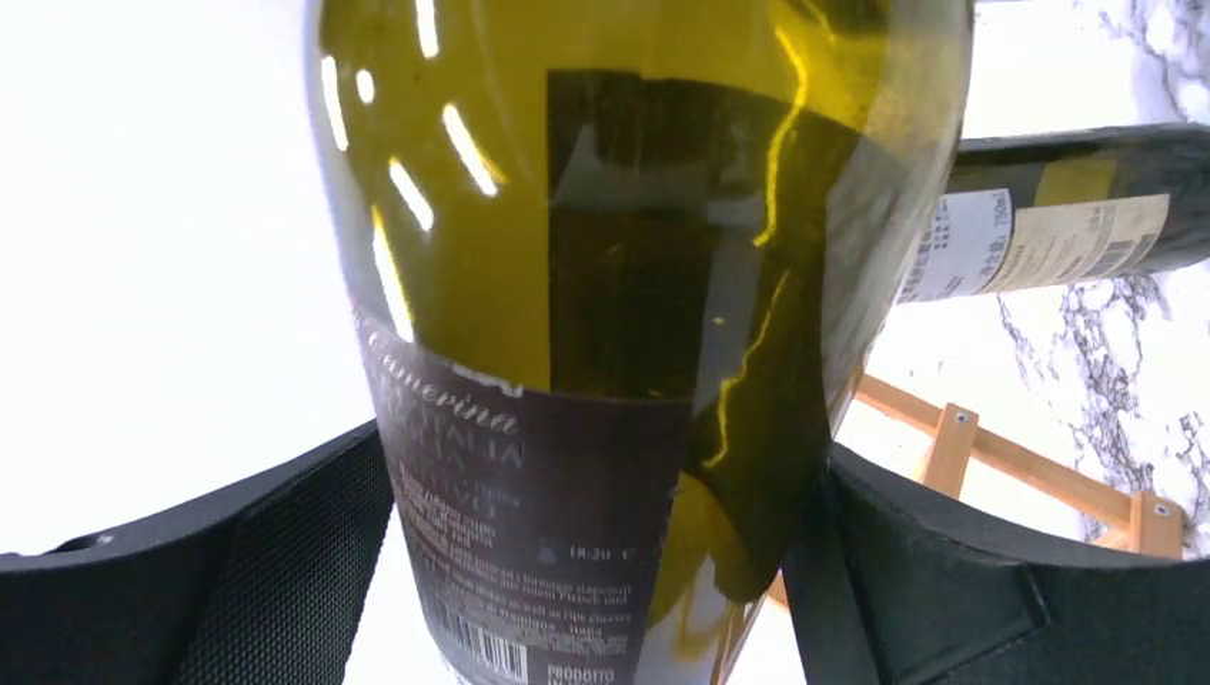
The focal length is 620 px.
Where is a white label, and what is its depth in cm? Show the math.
Location: (963, 241)
Edges: (943, 297), (985, 191)
Size in pixels = sqrt((985 - 943)^2 + (297 - 191)^2) = 114 px
Physical size ≈ 4.7 cm
Depth = focal length * physical size / size in pixels = 620 * 4.7 / 114 = 25.6 cm
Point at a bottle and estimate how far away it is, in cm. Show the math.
Location: (1069, 207)
Edges: (1044, 136), (1062, 283)
Size in pixels = sqrt((1062 - 1044)^2 + (283 - 136)^2) = 148 px
Physical size ≈ 6.7 cm
Depth = focal length * physical size / size in pixels = 620 * 6.7 / 148 = 28.1 cm
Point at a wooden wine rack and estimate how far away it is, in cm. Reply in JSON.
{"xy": [1145, 520], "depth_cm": 32.7}
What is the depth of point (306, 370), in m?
0.62
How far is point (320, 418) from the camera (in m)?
0.62
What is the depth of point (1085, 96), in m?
0.35
